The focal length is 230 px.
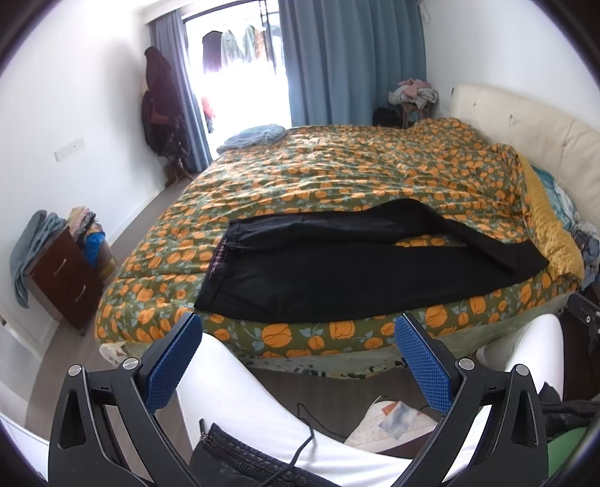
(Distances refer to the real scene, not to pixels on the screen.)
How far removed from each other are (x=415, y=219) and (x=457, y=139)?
1.054 meters

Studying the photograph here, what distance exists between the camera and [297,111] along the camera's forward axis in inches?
91.74

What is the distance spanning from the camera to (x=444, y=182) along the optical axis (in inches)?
32.04

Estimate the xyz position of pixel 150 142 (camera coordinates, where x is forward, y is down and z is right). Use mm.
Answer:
(2054, -1200, -1676)

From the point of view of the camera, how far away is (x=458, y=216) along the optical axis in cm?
63.3

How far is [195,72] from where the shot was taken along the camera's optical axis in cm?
227.5

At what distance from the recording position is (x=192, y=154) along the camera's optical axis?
8.269ft

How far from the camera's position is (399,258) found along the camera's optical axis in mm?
503

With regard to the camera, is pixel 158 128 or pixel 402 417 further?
pixel 158 128

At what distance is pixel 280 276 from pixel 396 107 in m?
2.669

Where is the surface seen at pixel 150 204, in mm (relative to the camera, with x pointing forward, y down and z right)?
(2231, -495, -1678)

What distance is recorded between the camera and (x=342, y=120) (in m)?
2.286

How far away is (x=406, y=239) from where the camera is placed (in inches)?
22.39

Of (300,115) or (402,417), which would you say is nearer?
(402,417)

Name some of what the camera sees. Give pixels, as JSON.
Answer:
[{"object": "dark nightstand", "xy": [63, 277]}]

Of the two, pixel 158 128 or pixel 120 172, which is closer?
pixel 120 172

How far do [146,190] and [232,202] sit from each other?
2.115 m

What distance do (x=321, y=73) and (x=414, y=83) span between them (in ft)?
3.363
